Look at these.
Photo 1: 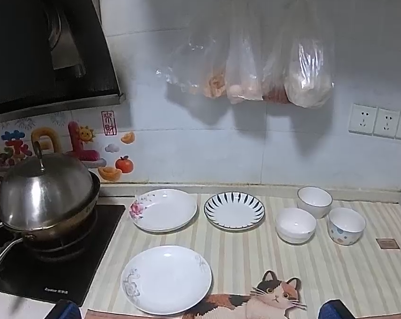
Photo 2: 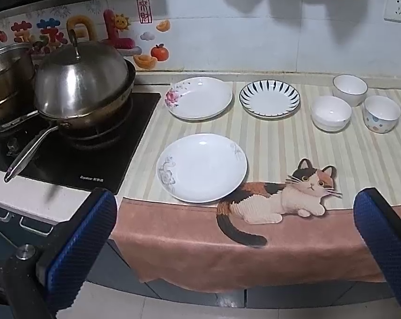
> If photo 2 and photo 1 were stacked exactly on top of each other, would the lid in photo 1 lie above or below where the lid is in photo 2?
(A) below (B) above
A
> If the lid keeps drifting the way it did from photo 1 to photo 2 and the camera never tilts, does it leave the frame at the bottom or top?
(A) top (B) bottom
A
